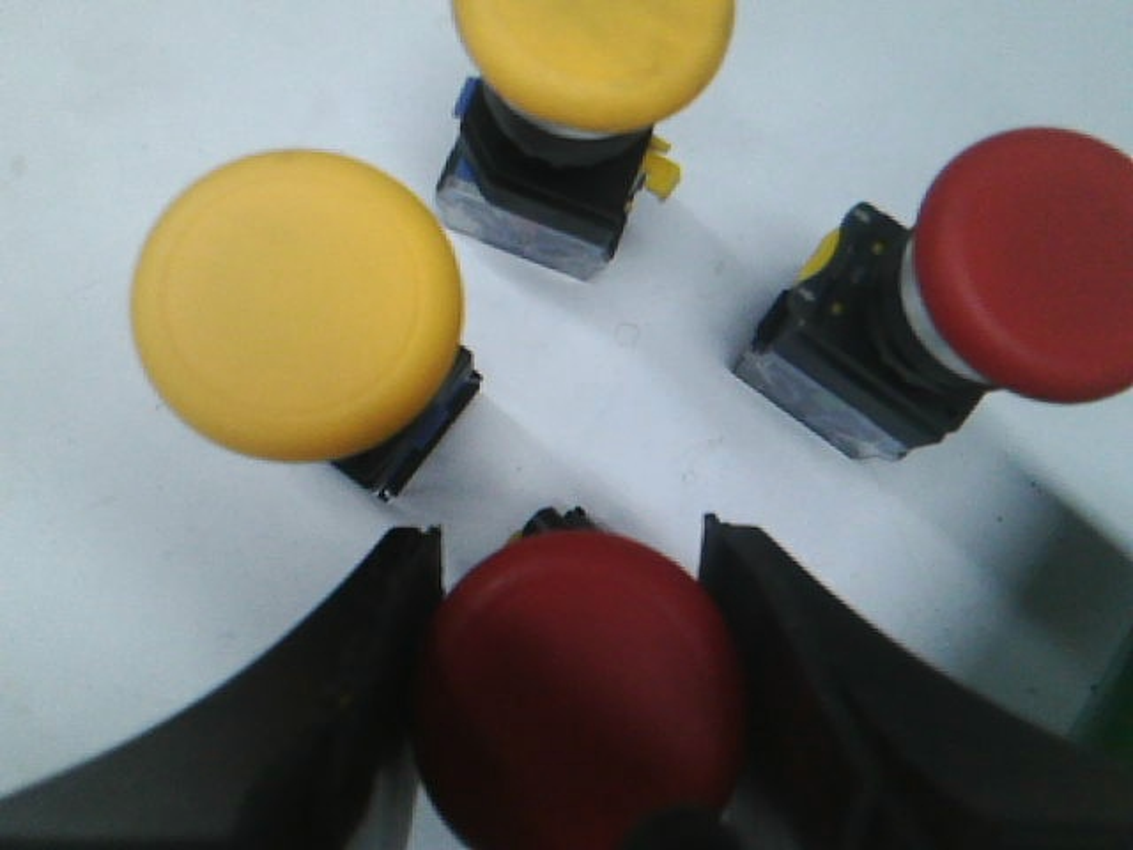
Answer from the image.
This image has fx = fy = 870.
I'd like to know the width of the yellow button near 301,305. A rough figure will do.
about 0.04 meters
The red button near 1024,222 and the yellow button near 301,305: distance? A rough figure will do.
about 0.09 meters
